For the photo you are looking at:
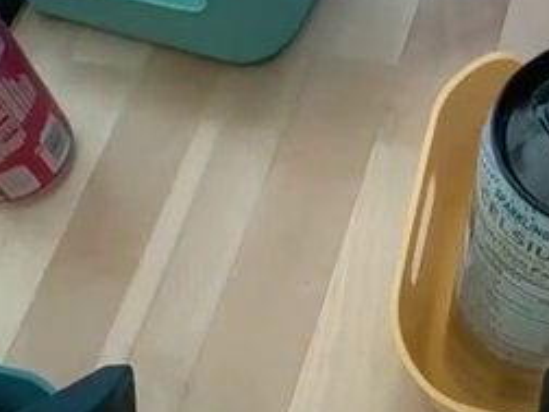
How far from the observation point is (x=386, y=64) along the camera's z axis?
0.391 metres

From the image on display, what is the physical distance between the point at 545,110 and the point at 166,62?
0.277 m

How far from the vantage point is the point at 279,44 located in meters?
0.392

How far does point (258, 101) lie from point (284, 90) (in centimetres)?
1.5

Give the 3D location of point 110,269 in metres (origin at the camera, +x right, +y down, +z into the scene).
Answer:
(-0.083, 0.032, 0.353)

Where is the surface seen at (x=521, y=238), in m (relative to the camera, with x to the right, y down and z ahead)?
(0.060, 0.008, 0.173)

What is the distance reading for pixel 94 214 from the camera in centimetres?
37.0

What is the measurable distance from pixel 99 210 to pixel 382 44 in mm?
178

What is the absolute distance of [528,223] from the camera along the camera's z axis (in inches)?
6.59

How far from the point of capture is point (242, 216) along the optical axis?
14.03 inches

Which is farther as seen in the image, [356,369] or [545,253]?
[356,369]

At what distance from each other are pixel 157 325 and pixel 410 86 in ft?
0.593

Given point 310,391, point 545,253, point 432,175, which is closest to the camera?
point 545,253

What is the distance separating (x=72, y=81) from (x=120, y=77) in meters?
0.029

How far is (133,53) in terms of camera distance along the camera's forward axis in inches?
16.54

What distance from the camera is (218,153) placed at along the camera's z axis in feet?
1.238

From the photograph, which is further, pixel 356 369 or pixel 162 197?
pixel 162 197

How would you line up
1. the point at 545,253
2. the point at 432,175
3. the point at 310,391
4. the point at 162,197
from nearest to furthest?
the point at 545,253 < the point at 432,175 < the point at 310,391 < the point at 162,197

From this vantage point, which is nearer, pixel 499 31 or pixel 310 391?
pixel 310 391

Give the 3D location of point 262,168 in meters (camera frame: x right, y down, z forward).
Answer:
(-0.007, -0.018, 0.369)

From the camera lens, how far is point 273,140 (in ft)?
1.234

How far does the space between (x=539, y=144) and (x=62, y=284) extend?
0.834 ft

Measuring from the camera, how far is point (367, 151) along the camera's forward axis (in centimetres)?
36.5
